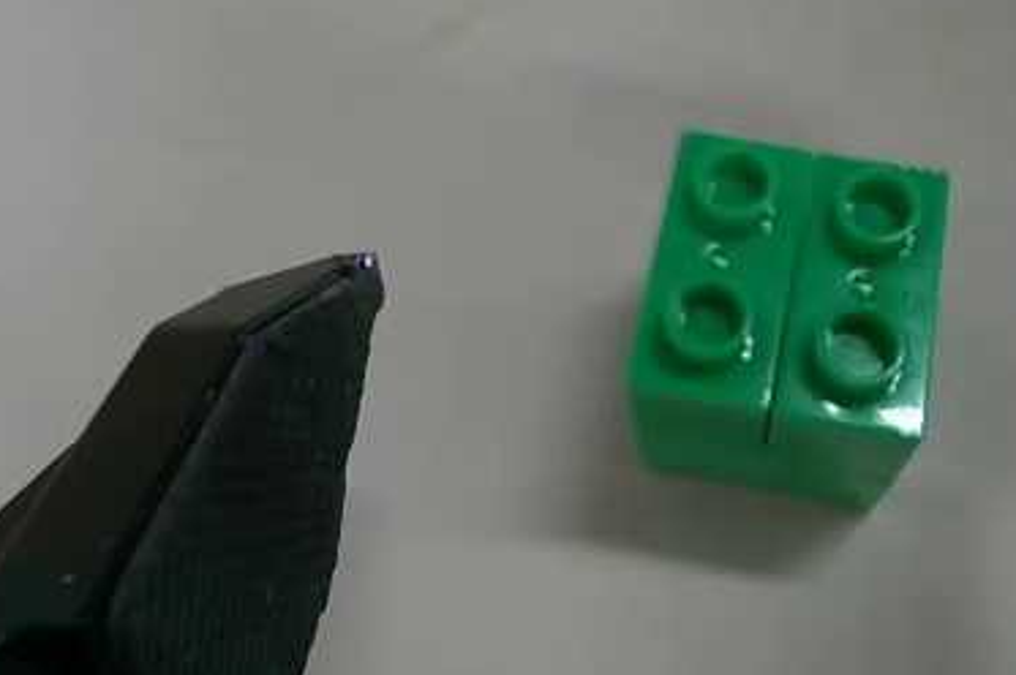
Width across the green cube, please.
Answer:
About 3.2 centimeters
